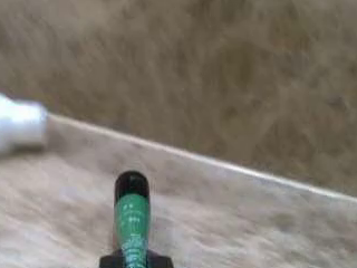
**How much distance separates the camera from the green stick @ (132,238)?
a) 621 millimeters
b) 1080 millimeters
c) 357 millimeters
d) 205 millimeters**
d) 205 millimeters

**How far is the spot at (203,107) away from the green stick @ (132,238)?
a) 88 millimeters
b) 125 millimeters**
b) 125 millimeters

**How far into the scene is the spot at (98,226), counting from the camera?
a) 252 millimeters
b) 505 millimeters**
a) 252 millimeters

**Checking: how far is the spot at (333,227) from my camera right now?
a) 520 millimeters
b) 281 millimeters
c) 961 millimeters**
b) 281 millimeters

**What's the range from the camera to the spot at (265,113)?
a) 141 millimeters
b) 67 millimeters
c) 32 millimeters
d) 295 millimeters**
d) 295 millimeters

